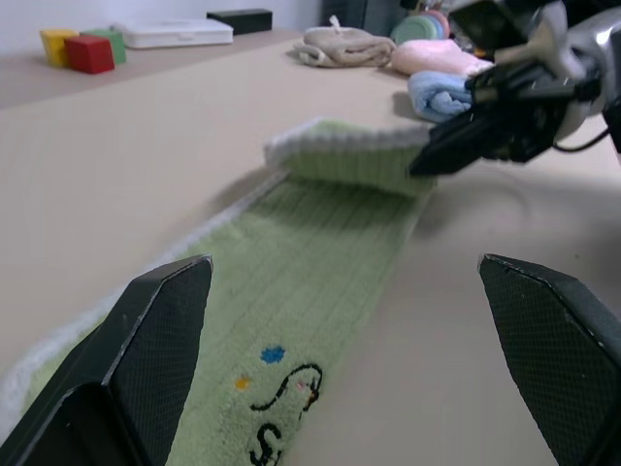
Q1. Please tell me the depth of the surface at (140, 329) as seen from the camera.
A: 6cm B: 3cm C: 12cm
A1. A: 6cm

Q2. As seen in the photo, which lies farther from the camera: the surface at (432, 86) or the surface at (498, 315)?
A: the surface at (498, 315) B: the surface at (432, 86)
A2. B: the surface at (432, 86)

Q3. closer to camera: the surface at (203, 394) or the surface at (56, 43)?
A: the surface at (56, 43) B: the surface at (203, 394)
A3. B: the surface at (203, 394)

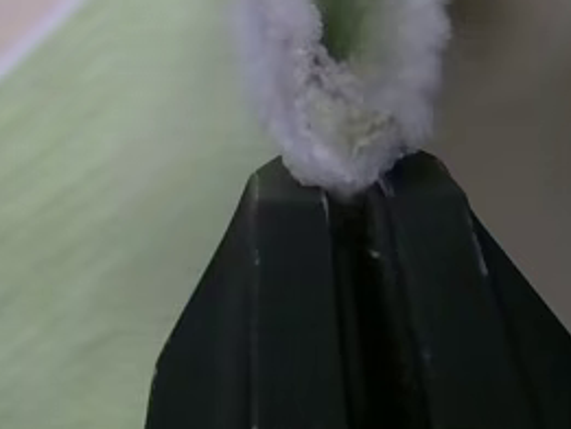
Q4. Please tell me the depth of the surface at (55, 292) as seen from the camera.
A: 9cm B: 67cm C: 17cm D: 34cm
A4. C: 17cm

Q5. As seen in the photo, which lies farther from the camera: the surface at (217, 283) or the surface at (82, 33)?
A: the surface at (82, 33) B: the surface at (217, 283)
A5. A: the surface at (82, 33)

